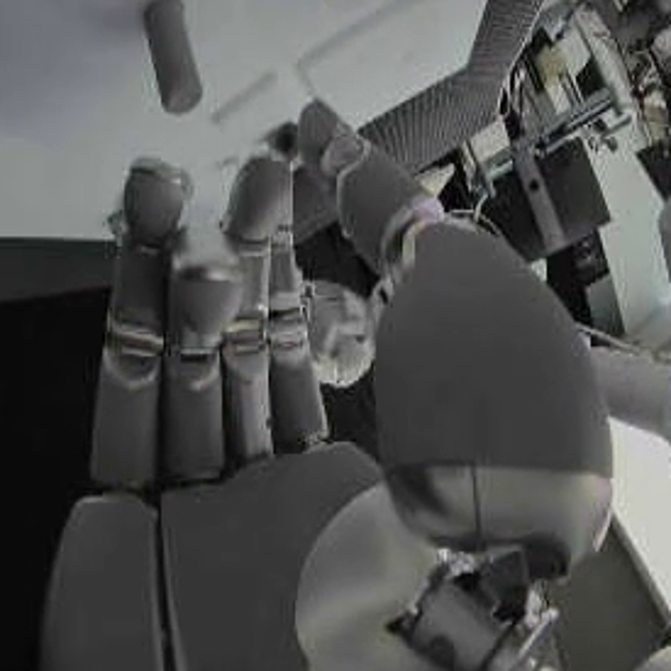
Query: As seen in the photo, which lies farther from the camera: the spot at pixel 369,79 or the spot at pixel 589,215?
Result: The spot at pixel 589,215
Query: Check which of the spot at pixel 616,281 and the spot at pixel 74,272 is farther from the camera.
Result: The spot at pixel 616,281
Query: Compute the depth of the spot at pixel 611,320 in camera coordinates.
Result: 256.3 cm
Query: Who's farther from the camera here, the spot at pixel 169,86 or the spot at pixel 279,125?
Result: The spot at pixel 279,125
